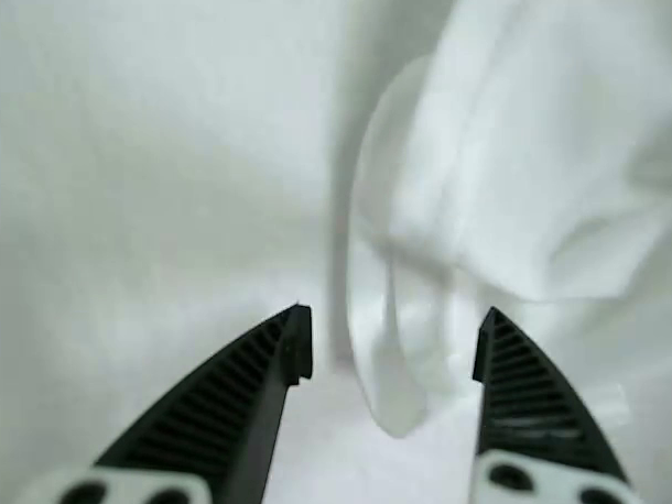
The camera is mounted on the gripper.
Compute the norm of the vector from the white shirt near (501, 174) to point (17, 51). In cm, please.
12.8
What depth does the camera see point (17, 51) at? In cm, please.
12.4
In this picture, how far from the camera is the white shirt near (501, 174)? In cm, please.
13.4
Depth reading at point (483, 148)? In cm, please.
13.2
I need to know which is nearer the camera, point (105, 64) or point (44, 332).
point (105, 64)
How far does point (239, 245) lie from the point of view of this shot? In cm, please.
14.2
How far off is point (627, 242) from whoever took this picture? In cm, please.
14.1
